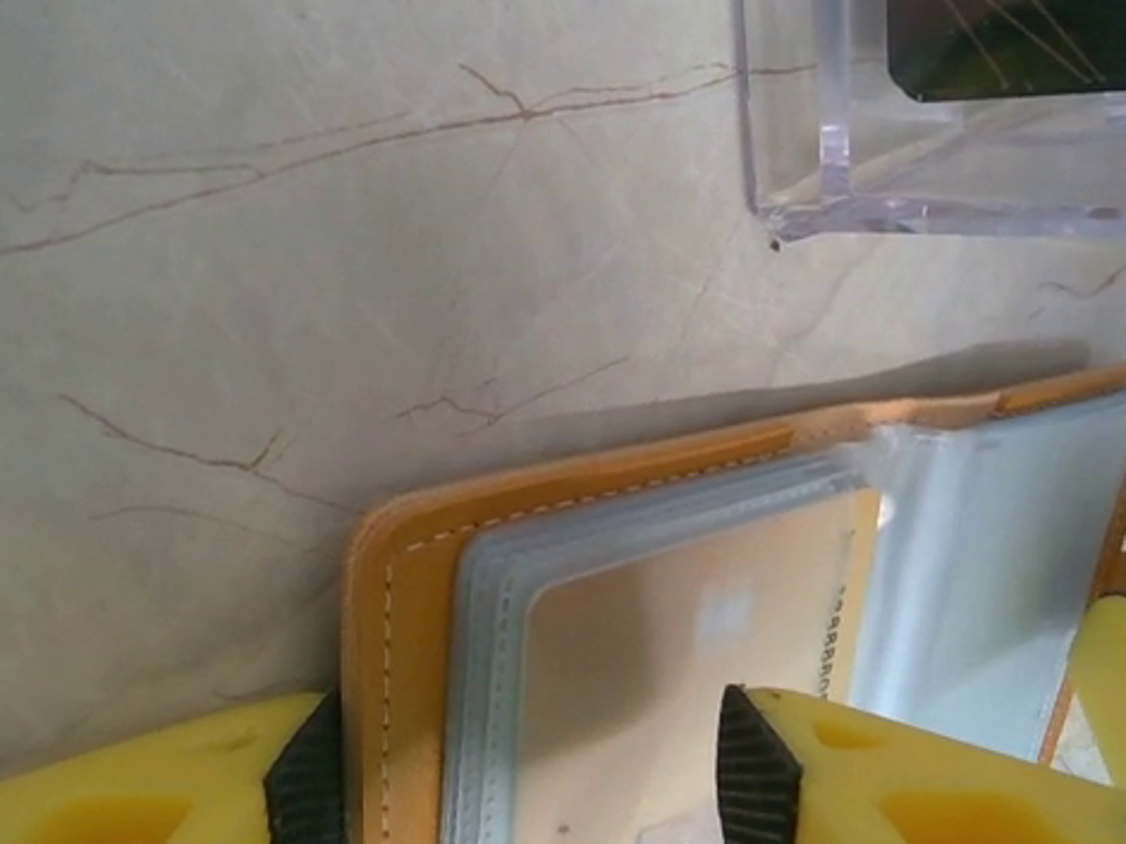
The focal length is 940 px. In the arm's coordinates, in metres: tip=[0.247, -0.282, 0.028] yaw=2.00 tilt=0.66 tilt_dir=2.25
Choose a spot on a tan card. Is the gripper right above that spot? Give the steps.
Tan card: pixel (684, 615)
Going straight down, the gripper lands at: (534, 736)
Error right in the picture ~ 0.019 m
Error up in the picture ~ 0.007 m
Picture right, in the arm's axes = (cos(yaw), sin(yaw)) = (cos(2.00), sin(2.00)) = (-0.416, 0.909)
Picture up, in the arm's axes = (-sin(yaw), cos(yaw)) = (-0.909, -0.416)
Move = error right * picture right + error up * picture up = 0.019 * (-0.416, 0.909) + 0.007 * (-0.909, -0.416) = (-0.014, 0.014) m
Target = tip + move = (0.247, -0.282) + (-0.014, 0.014) = (0.233, -0.268) m
Length of the move = sqrt((-0.014)**2 + 0.014**2) = 0.01980 m
Lined up (within 0.02 m)? 0.01980 < 0.02, so yes
